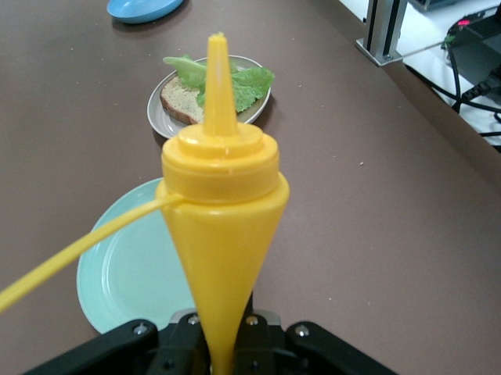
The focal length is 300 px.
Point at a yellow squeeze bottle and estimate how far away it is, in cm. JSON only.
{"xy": [220, 163], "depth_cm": 9.5}
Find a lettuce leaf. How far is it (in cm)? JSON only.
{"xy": [253, 82], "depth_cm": 44.9}
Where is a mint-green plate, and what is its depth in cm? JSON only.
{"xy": [131, 277], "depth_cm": 33.9}
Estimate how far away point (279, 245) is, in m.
0.34
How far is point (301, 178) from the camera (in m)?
0.38
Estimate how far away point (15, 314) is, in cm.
34.7
